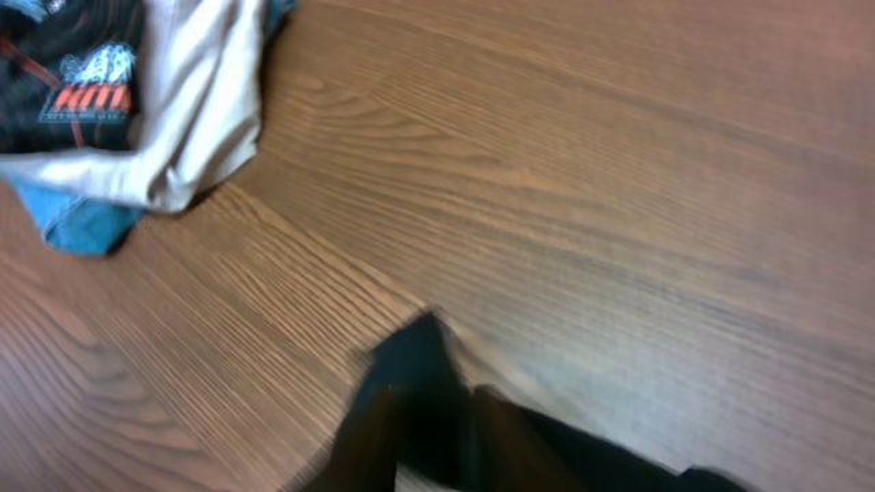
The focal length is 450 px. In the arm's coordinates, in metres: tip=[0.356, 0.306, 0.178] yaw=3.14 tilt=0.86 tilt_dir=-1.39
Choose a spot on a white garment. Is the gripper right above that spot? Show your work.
White garment: pixel (198, 120)
Going straight down, the gripper lands at: (498, 425)
Offset right in the picture ≈ -0.229 m
Offset up in the picture ≈ 0.231 m
Picture right, in the arm's axes = (cos(yaw), sin(yaw)) = (cos(3.14), sin(3.14)) = (-1.000, 0.002)
Picture up, in the arm's axes = (-sin(yaw), cos(yaw)) = (-0.002, -1.000)
Move = offset right × picture right + offset up × picture up = -0.229 × (-1.000, 0.002) + 0.231 × (-0.002, -1.000) = (0.229, -0.231) m
Target = tip + move = (0.356, 0.306) + (0.229, -0.231) = (0.585, 0.075) m
Distance to move = √(0.229² + (-0.231)²) = 0.325 m
Lined up (within 0.02 m)? 0.325 ≥ 0.02, so no
